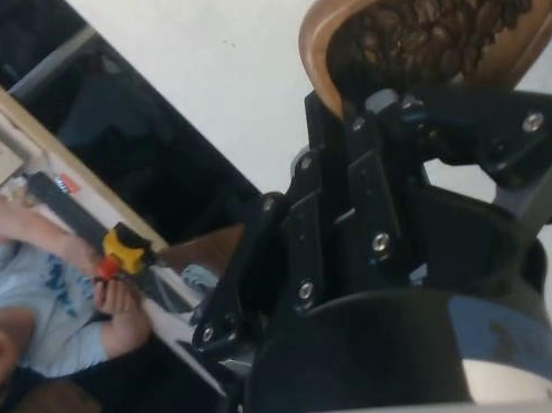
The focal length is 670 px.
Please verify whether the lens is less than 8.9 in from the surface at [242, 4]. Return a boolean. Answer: false
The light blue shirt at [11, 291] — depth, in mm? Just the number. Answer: 1813
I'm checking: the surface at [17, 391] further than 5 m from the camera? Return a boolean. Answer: false
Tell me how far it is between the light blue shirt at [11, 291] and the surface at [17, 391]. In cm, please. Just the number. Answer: 119.6
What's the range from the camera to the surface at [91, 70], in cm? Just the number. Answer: 219.1
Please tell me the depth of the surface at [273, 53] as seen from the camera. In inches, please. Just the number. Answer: 22.1
